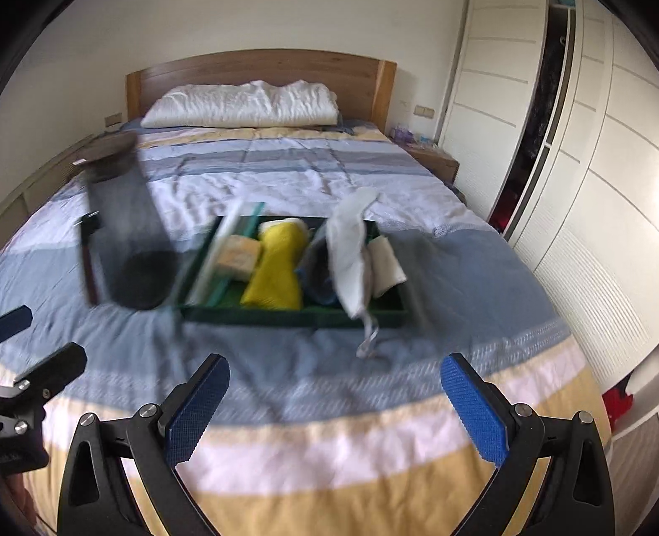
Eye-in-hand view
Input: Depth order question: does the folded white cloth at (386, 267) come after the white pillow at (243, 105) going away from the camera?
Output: no
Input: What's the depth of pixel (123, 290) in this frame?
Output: 261 millimetres
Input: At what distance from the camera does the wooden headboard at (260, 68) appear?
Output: 1178 millimetres
